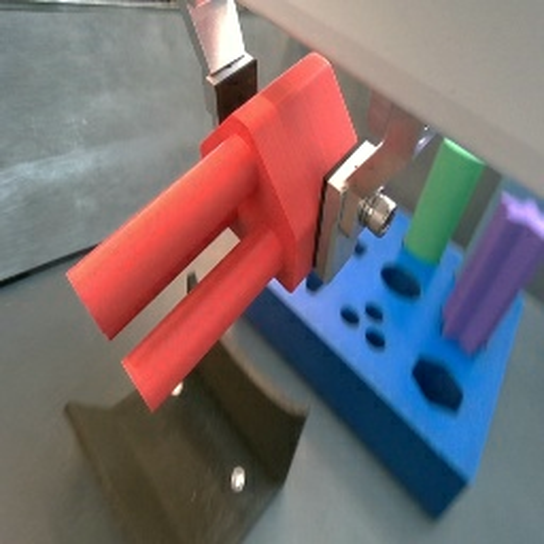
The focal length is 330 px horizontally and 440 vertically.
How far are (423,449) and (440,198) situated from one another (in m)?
0.197

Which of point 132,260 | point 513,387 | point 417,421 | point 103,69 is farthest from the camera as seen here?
point 103,69

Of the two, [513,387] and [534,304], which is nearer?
[513,387]

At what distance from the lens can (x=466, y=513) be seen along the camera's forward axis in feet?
0.861

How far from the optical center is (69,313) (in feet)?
1.014

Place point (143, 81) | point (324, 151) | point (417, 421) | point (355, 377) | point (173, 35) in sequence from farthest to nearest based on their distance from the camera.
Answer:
point (173, 35) → point (143, 81) → point (355, 377) → point (417, 421) → point (324, 151)

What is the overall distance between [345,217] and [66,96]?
0.374m

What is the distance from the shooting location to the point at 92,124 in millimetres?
376

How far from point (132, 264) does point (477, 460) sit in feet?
0.840

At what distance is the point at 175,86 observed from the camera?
44.8cm

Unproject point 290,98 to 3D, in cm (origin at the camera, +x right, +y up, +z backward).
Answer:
(0.9, 4.6, -11.7)

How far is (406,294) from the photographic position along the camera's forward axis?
0.367 m

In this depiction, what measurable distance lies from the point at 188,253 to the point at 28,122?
33.9 cm

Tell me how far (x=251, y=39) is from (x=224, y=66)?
469mm

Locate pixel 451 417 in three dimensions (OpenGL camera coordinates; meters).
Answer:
(0.143, -0.084, -0.253)

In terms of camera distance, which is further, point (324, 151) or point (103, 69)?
point (103, 69)

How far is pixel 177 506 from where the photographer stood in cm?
22.3

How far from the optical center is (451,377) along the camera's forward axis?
281 millimetres

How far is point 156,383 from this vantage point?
0.103 m

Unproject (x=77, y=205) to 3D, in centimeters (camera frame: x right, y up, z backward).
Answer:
(-20.3, 5.4, -35.6)

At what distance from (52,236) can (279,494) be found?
11.41 inches

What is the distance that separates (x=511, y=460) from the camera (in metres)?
0.300
